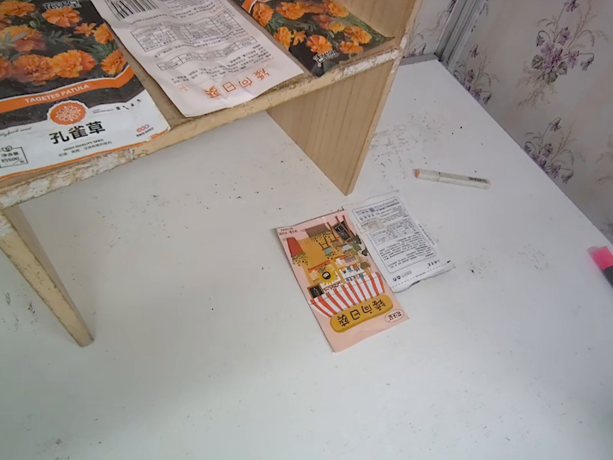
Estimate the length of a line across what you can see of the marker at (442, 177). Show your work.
Physical size ≈ 13.4 cm
Edges: (414, 173), (490, 184)
Size in pixels = √((490 - 414)² + (184 - 173)²) = 77 px
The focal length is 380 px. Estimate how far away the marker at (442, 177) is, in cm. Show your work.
Distance from the camera = focal length × physical size / size in pixels = 380 × 13.4 / 77 = 66.1 cm
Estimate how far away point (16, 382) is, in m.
0.371
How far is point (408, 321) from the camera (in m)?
0.491
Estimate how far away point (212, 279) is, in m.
0.466
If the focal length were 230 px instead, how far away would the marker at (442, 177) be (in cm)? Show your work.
Distance from the camera = focal length × physical size / size in pixels = 230 × 13.4 / 77 = 40.0 cm
